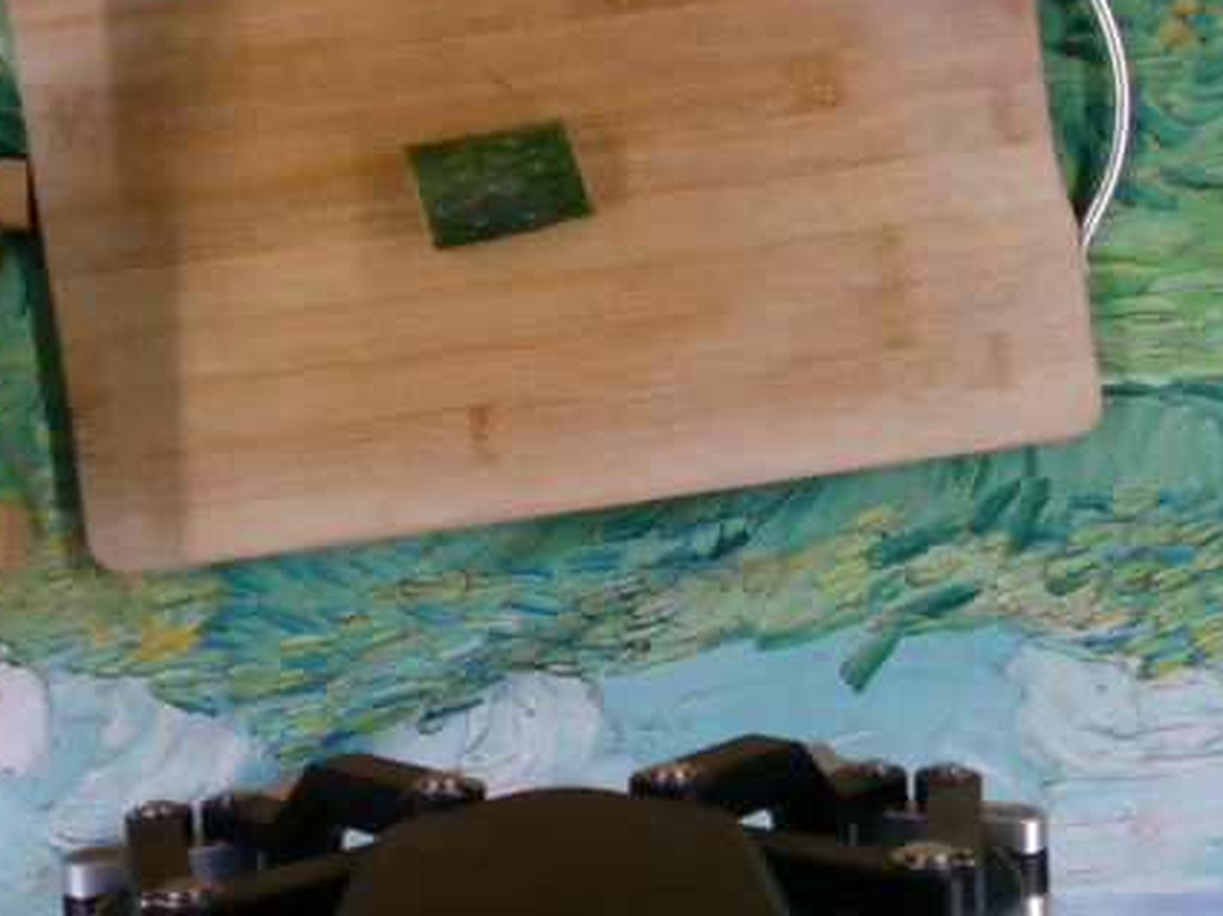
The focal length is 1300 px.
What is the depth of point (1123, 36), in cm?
44.9
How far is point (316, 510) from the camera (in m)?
0.432
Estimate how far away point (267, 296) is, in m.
0.428
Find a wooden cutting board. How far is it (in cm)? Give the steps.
Location: (805, 313)
Edges: (40, 227), (1043, 91)
Apparent size = sqrt((1043 - 40)^2 + (227 - 91)^2) = 1012 px
Actual size ≈ 33.2 cm
Distance = focal length * actual size / apparent size = 1300 * 33.2 / 1012 = 42.6 cm
